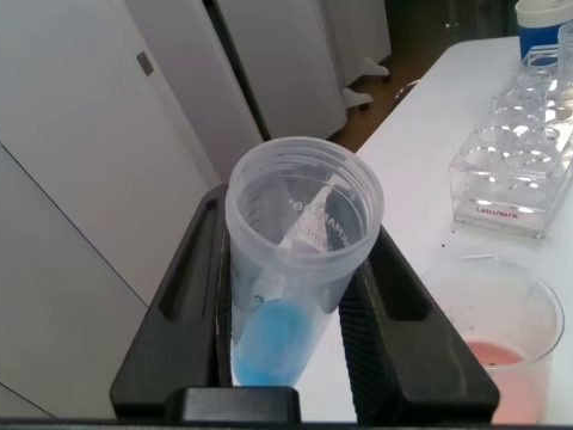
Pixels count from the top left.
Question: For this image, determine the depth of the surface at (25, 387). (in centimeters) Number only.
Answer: 96

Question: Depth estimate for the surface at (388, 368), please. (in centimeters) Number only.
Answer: 7

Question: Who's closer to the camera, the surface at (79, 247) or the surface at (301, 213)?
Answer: surface at (301, 213)

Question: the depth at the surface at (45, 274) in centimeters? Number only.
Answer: 95

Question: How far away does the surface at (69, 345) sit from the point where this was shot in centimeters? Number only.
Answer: 103

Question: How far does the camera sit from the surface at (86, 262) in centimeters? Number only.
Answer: 103

